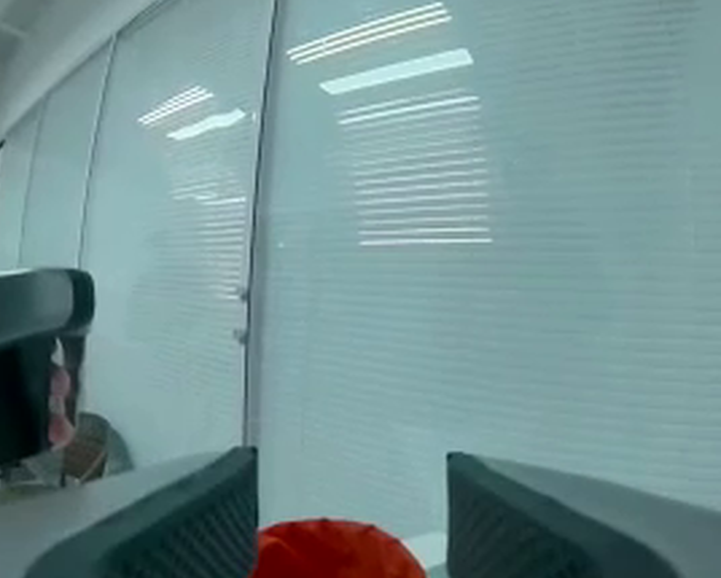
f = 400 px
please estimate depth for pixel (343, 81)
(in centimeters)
90.2 centimeters
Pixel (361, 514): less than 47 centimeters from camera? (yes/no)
No
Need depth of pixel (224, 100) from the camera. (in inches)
44.1 inches
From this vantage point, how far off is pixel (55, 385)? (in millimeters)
173 millimeters
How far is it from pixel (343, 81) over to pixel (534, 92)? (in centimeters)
45.2 centimeters
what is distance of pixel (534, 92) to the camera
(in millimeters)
677 millimeters
